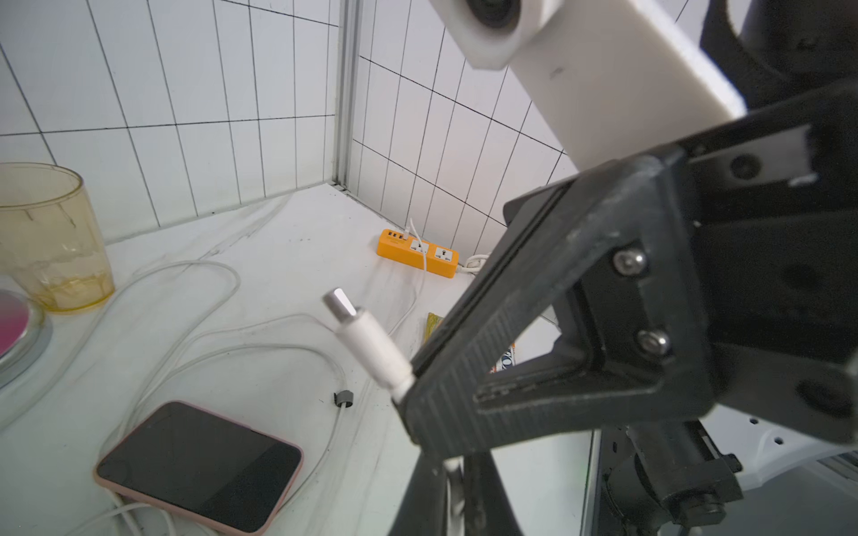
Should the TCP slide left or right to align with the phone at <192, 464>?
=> Should be left.
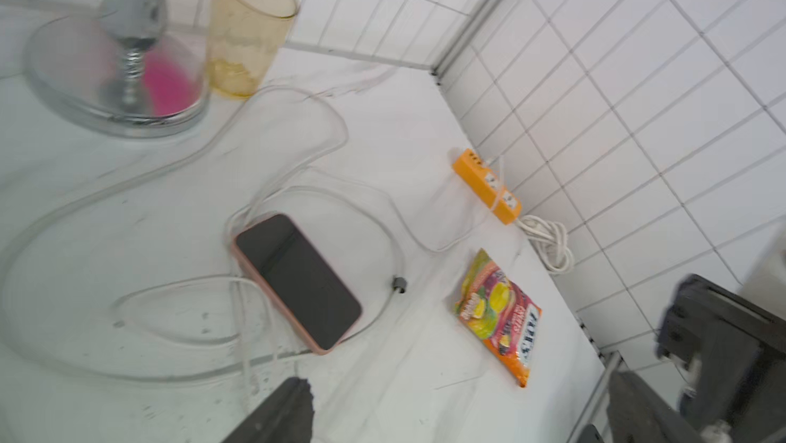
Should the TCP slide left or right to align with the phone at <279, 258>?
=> Should be left.
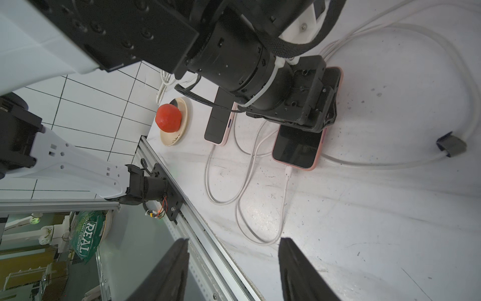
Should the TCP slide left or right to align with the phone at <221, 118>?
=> Should be left.
